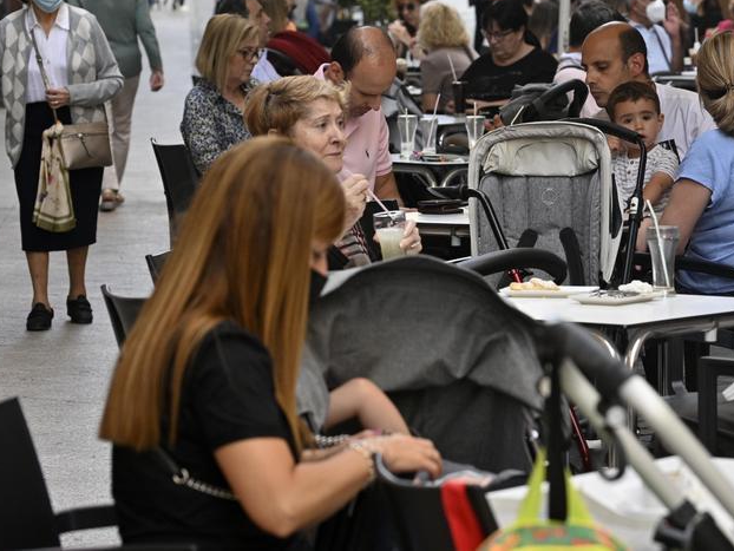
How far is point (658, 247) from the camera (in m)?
10.486
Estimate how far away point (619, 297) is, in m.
10.270
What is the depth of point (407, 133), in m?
17.279
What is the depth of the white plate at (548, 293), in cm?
1056.2
